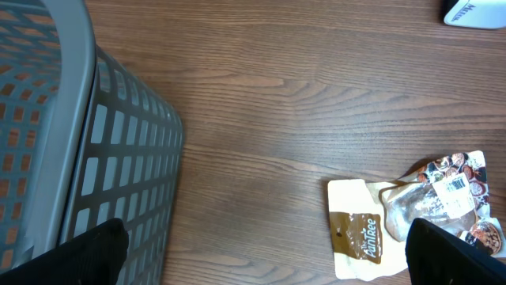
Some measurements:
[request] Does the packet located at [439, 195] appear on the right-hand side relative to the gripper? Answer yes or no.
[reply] yes
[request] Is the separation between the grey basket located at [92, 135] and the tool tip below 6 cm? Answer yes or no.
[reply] no
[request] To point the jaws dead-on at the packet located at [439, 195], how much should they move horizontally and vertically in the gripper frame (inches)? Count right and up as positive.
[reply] [9.6, -5.3]
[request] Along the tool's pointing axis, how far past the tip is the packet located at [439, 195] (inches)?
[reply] 7.9
